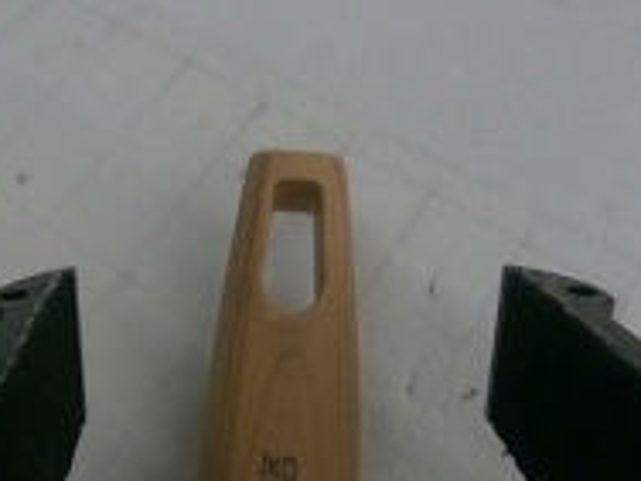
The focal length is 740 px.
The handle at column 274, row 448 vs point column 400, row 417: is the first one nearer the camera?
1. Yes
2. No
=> 1. Yes
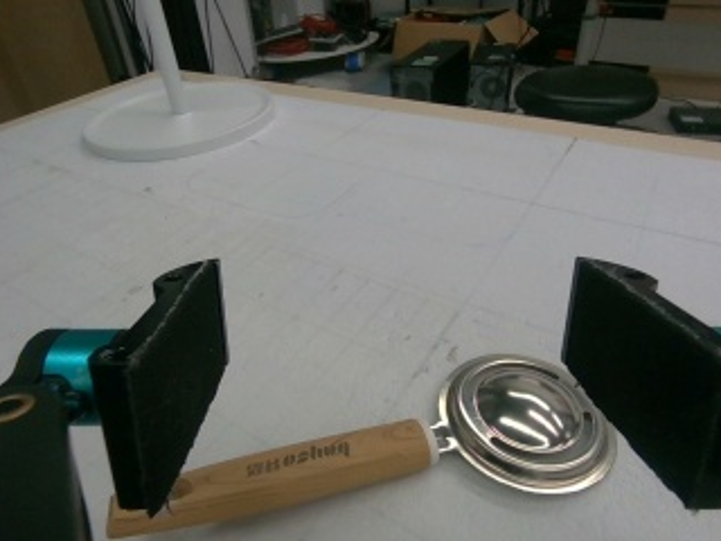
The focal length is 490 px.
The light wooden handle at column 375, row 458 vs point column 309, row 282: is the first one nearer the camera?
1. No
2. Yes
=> 2. Yes
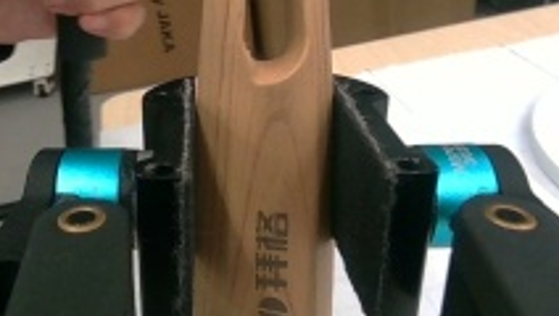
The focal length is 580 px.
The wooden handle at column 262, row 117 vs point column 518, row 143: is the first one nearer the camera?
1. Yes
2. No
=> 1. Yes
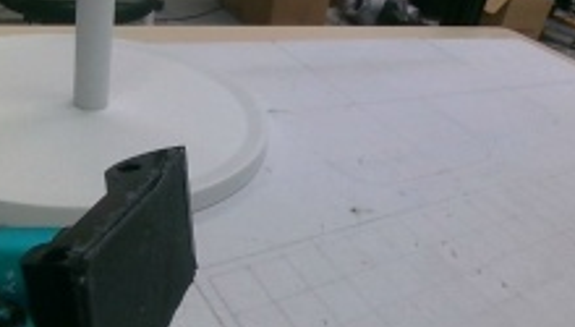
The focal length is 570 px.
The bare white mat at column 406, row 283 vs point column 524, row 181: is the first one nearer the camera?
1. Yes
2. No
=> 1. Yes
